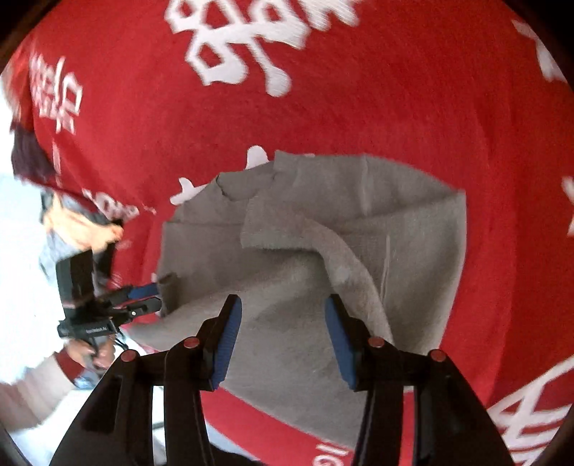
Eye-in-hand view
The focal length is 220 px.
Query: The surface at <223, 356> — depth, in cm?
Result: Approximately 8 cm.
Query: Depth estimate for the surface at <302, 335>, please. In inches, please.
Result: Approximately 7 in.
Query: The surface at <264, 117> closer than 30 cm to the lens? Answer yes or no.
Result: Yes.
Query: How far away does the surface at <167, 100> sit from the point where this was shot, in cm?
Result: Approximately 19 cm.
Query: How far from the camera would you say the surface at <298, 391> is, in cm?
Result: Approximately 18 cm.
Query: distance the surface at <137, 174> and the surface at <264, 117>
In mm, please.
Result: Approximately 333 mm.
